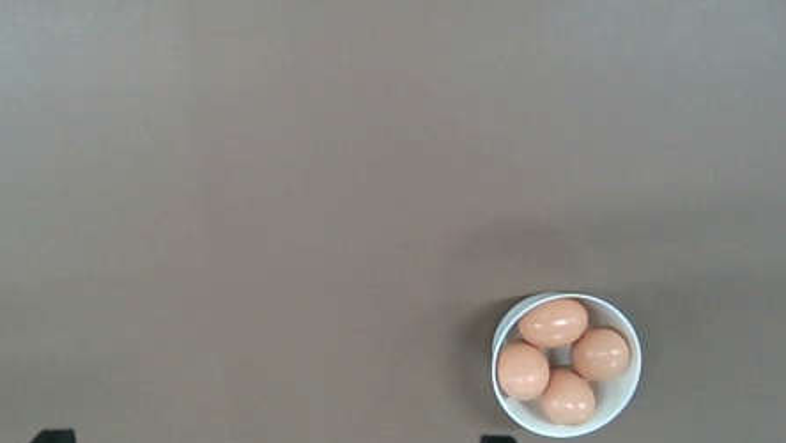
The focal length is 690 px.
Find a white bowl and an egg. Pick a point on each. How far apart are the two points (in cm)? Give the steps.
White bowl: pixel (613, 396), depth ≈ 54.3 cm
Egg: pixel (523, 365), depth ≈ 52.9 cm
Difference in the image plane ≈ 8.1 cm
Depth difference = 54.3 - 52.9 = 1.4 cm
Distance = √(difference in the image plane² + depth difference²) = √(8.1² + 1.4²) = 8.2 cm
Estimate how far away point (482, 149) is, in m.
0.55
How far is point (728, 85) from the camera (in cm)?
54.6
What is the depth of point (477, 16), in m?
0.54
